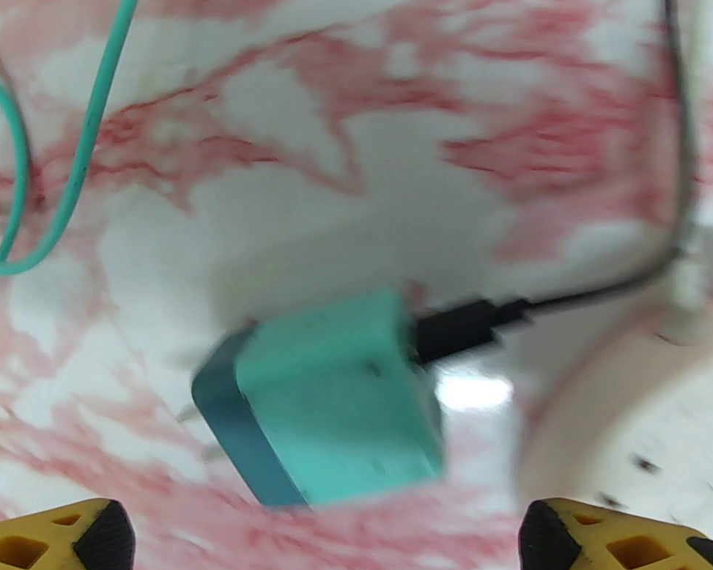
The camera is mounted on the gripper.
Determine whether the teal plug at pixel 321,403 is located at a distance greater than 7 inches from the camera. True or false? -> false
What's the camera depth reading for the spot at pixel 617,539? Answer in a sentence. -> The spot at pixel 617,539 lies at roughly 2.8 inches from the camera.
In this picture, how far from the camera is the round pinkish socket at pixel 695,411? Answer in a sentence. -> The image puts the round pinkish socket at pixel 695,411 at a depth of 3.4 inches.
Do you think the spot at pixel 466,156 or the spot at pixel 136,350 is closer to the camera? Answer in a sentence. -> In the depth comparison of the spot at pixel 466,156 and the spot at pixel 136,350, the closer one is the spot at pixel 466,156.
